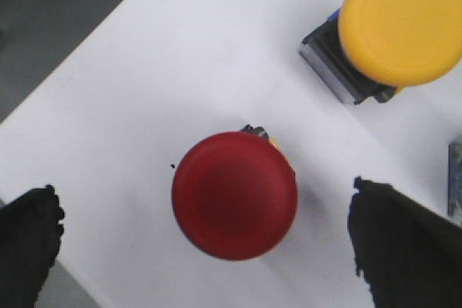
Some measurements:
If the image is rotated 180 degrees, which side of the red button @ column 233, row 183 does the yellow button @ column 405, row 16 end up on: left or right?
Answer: Left
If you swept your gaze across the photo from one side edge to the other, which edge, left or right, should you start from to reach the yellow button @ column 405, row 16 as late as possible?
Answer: Left
